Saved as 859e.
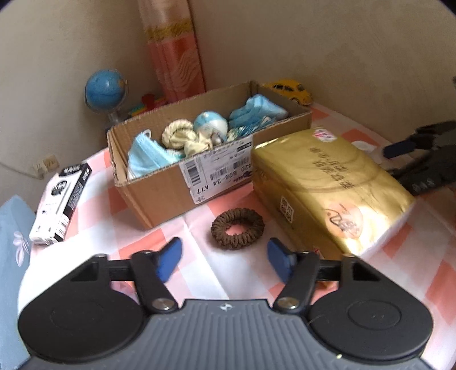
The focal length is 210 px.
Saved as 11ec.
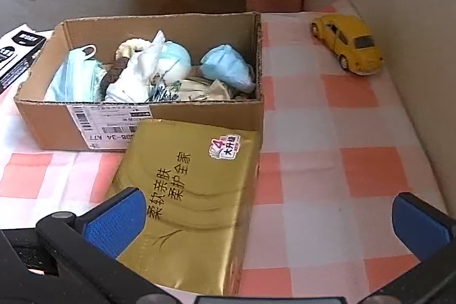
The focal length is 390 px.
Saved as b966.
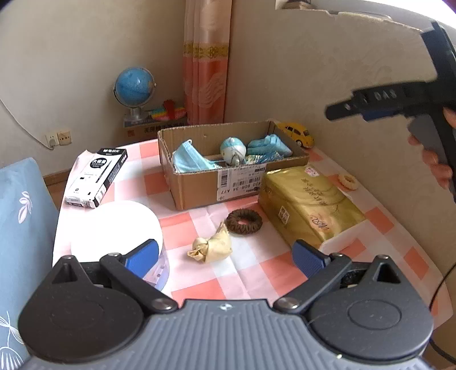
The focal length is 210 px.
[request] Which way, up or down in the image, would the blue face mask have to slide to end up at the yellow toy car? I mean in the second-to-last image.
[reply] up
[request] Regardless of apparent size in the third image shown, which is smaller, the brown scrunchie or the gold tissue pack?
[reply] brown scrunchie
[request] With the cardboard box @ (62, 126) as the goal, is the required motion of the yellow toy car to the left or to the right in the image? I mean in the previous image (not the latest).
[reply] left
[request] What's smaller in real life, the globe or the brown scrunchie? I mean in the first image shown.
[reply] brown scrunchie
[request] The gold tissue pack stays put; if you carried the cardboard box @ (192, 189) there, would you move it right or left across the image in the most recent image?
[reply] right
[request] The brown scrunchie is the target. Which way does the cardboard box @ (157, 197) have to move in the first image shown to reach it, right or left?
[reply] right
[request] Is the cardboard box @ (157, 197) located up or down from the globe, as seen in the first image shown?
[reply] down
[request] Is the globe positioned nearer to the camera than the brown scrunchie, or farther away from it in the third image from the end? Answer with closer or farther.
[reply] farther
